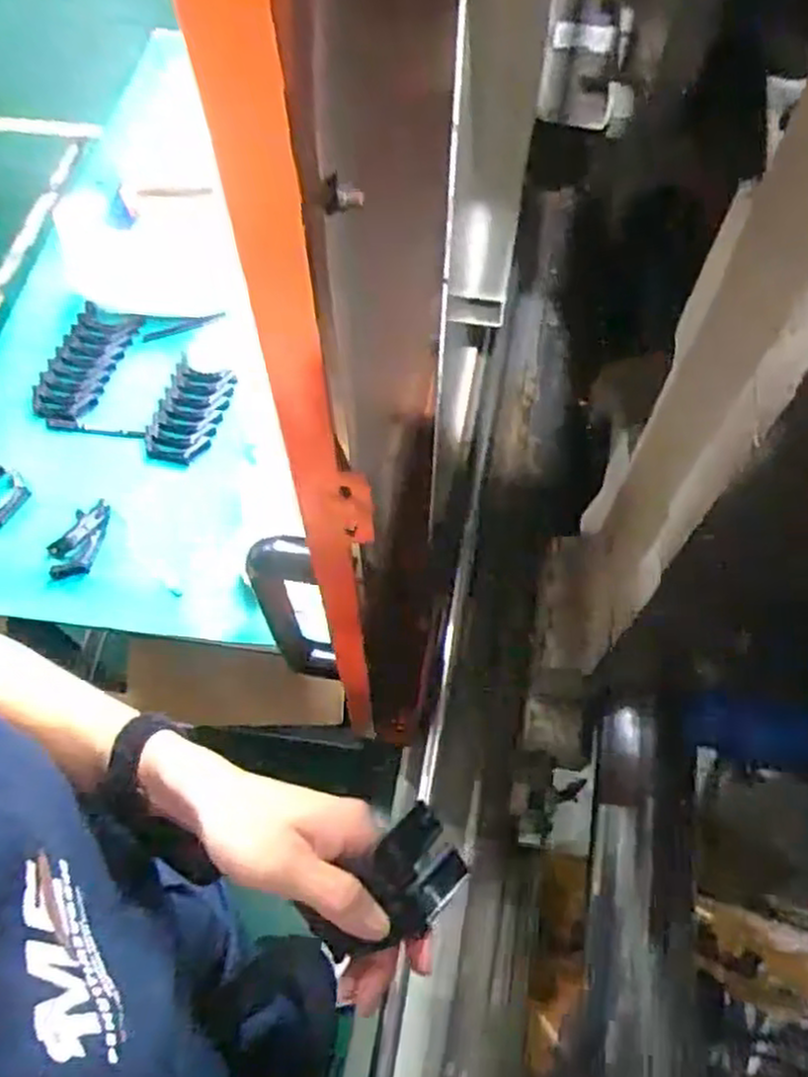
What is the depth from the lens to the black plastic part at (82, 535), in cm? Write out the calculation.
Opposite edges: (110, 509), (50, 578)
Physical size across the view ≈ 11.5 cm
Apparent size = √((110 − 50)² + (578 − 509)²) = 91 px
Focal length ≈ 760 px
Depth = focal length × physical size ÷ apparent size = 760 × 11.5 ÷ 91 = 96.0 cm
